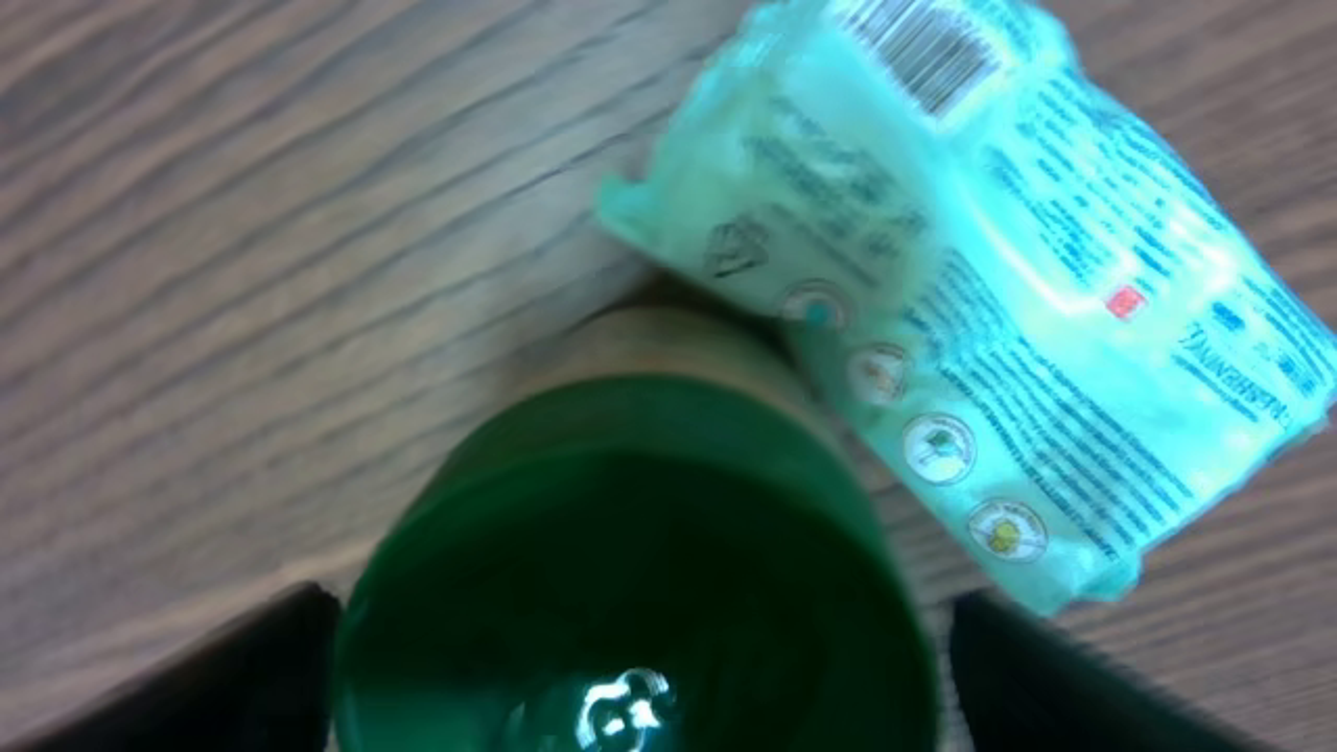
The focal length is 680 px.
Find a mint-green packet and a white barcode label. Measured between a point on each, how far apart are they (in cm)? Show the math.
Mint-green packet: pixel (907, 189), depth ≈ 11.2 cm
White barcode label: pixel (930, 44), depth ≈ 11.0 cm
Difference in the image plane ≈ 2.3 cm
Depth difference = 11.2 − 11.0 = 0.2 cm
Total distance = √(difference in the image plane² + depth difference²) = √(2.3² + 0.2²) = 2.3 cm
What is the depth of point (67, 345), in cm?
15.3
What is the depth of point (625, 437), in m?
0.069
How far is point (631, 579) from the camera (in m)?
0.069
